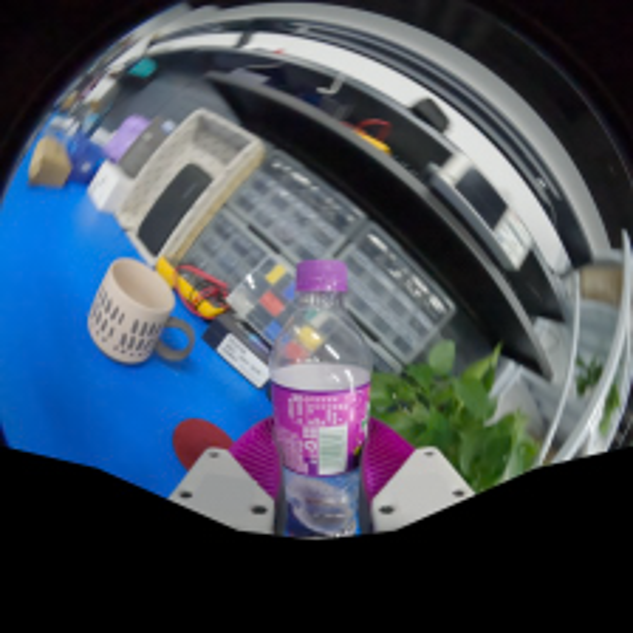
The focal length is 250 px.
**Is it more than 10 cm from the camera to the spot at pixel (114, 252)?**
yes

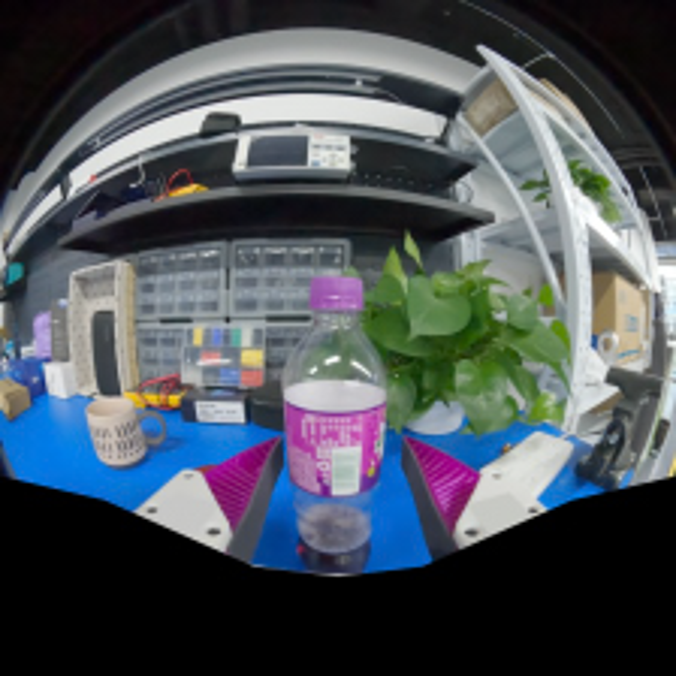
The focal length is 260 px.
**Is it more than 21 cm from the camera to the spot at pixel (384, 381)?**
no

